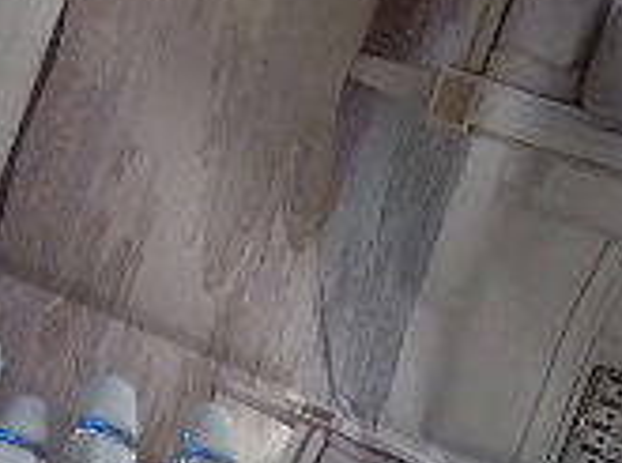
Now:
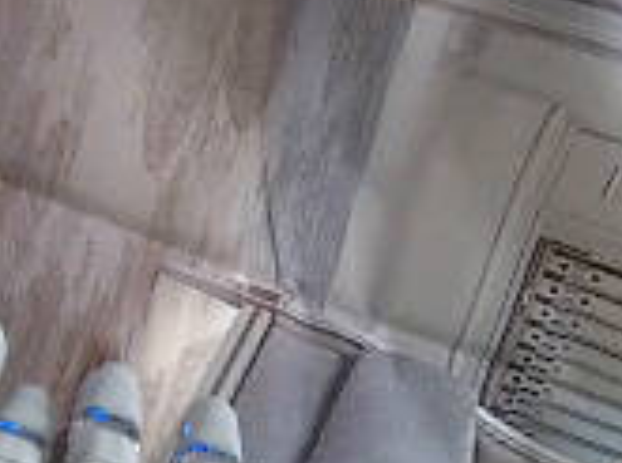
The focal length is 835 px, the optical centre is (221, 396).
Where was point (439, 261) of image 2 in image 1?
[493, 384]
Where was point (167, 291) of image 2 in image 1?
[223, 410]
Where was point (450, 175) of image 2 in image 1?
[505, 300]
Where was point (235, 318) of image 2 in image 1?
[289, 438]
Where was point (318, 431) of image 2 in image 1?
out of view
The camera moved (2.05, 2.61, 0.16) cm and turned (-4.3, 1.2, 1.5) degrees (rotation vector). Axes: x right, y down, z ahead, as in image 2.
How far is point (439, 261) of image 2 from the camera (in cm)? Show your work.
Same point in image 1: (493, 384)
Lens distortion: small, but non-square pixels can throw off triangulation
Depth by eye ~ 49.0 cm
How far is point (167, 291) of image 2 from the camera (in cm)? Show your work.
Same point in image 1: (223, 410)
Lens distortion: small, but non-square pixels can throw off triangulation
Depth by eye ~ 46.4 cm
